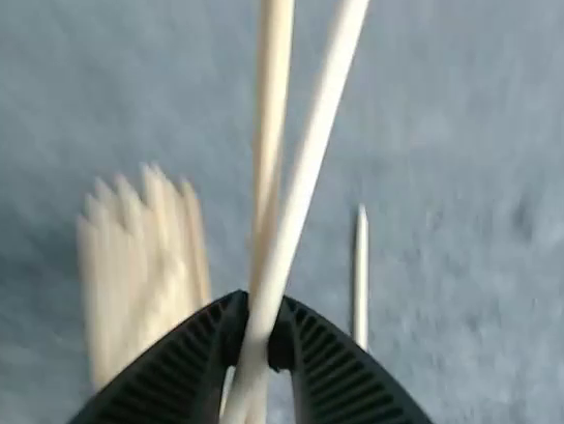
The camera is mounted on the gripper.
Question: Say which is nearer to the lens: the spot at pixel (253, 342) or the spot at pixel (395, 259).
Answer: The spot at pixel (253, 342).

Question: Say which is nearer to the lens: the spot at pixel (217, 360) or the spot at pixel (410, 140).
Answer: The spot at pixel (217, 360).

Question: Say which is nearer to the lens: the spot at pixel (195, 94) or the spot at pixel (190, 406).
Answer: The spot at pixel (190, 406).

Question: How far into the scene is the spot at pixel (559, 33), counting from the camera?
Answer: Around 0.321 m.

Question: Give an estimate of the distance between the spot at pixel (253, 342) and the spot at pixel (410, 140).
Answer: Around 0.209 m.

